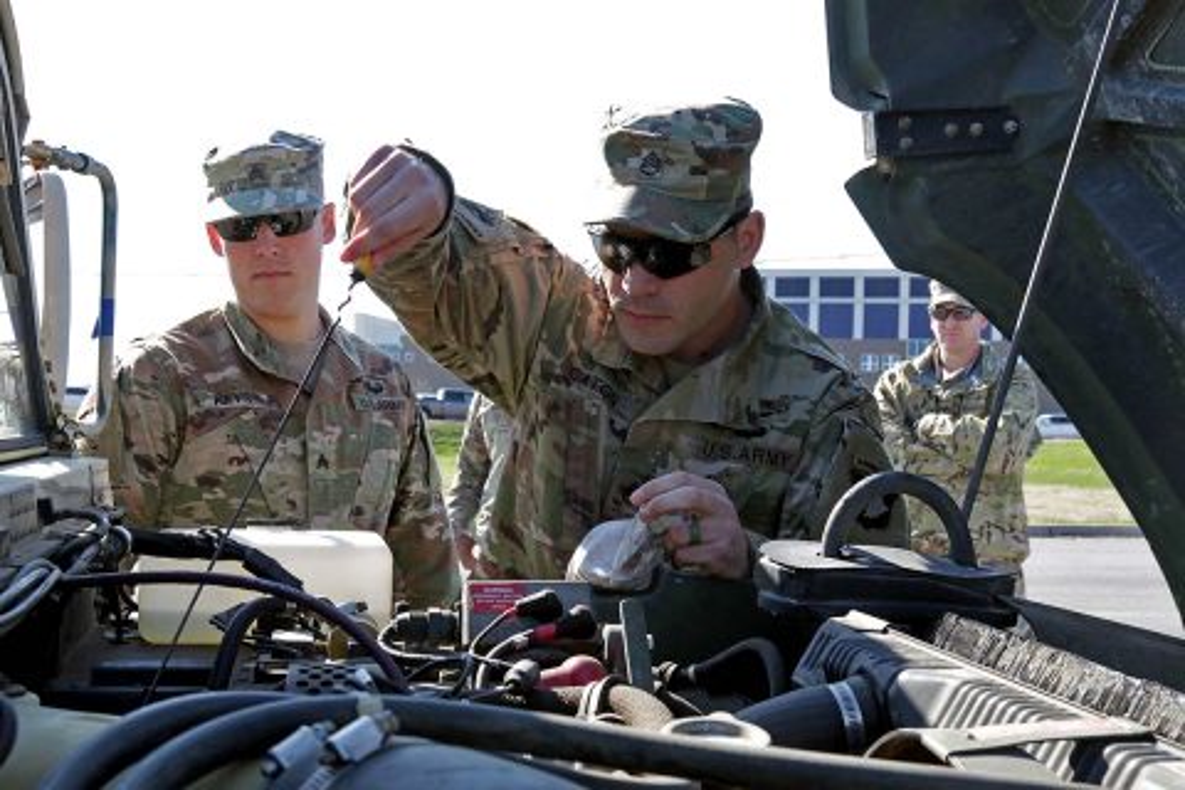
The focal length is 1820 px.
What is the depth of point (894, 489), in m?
2.219
